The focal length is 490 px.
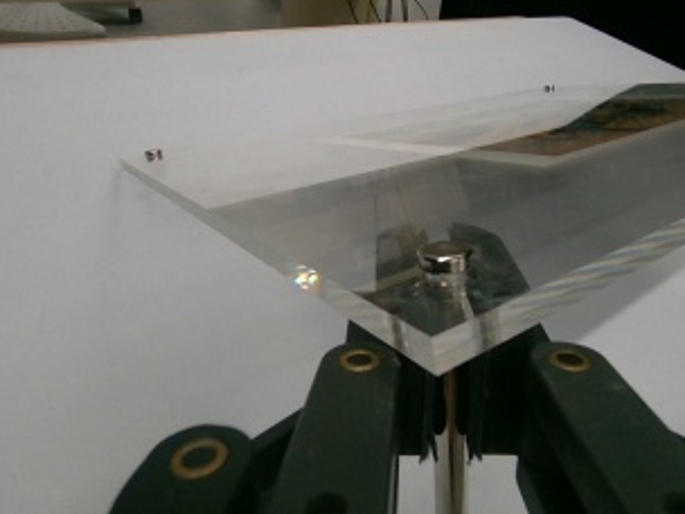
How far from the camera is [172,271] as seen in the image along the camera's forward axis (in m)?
0.203

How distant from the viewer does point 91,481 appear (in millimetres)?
141

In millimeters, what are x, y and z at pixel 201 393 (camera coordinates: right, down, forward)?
(-46, 45, 164)

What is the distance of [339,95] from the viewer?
13.40 inches

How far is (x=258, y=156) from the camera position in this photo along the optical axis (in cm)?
26.1

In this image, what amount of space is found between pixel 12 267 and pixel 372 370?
0.181 meters

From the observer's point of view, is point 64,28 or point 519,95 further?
point 64,28

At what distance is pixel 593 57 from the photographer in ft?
1.604

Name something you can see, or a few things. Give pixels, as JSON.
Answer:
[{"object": "small metal post", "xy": [445, 258]}]

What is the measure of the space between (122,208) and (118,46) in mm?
189

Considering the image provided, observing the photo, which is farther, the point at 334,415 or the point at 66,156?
the point at 66,156

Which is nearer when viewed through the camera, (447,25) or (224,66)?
(224,66)

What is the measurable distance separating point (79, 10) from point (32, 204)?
1.923 m

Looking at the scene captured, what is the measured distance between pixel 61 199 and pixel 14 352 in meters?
0.084

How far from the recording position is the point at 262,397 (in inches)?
6.50

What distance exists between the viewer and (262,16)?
2091 millimetres

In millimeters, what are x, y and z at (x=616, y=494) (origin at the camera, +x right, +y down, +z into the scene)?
(27, 23, 46)

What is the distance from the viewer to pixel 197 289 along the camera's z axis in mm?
198
